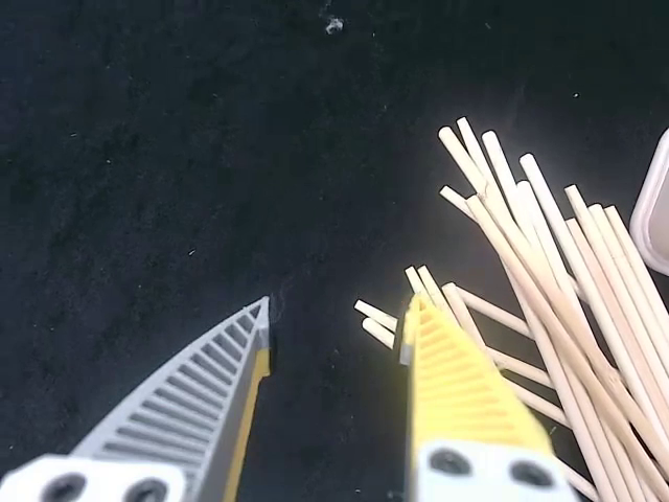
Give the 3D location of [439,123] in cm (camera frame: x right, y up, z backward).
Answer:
(5.2, 5.4, -21.1)

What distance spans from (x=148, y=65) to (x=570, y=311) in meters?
0.207

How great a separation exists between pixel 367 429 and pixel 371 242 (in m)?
0.079

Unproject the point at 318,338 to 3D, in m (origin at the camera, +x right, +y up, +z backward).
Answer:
(-0.002, -0.040, -0.203)

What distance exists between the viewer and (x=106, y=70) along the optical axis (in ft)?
0.680

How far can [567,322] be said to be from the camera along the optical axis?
0.197 meters

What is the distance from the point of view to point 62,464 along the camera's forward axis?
2.86 inches

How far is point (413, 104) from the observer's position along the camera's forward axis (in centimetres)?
21.2

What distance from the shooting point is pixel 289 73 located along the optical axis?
0.211 m

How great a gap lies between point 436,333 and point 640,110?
0.168m

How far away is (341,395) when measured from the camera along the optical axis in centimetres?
20.2

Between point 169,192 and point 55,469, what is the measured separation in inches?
5.79

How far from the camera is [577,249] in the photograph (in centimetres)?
20.6

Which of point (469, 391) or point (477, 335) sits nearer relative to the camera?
point (469, 391)

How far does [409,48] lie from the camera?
0.213 m

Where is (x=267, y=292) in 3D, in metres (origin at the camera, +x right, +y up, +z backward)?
(-0.024, -0.020, -0.204)

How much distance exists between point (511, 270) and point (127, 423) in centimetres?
16.3

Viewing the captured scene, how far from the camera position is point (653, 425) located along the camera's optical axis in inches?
7.54

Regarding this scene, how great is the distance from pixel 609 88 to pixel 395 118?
98mm

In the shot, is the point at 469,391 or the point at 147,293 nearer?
the point at 469,391

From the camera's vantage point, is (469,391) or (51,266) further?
(51,266)
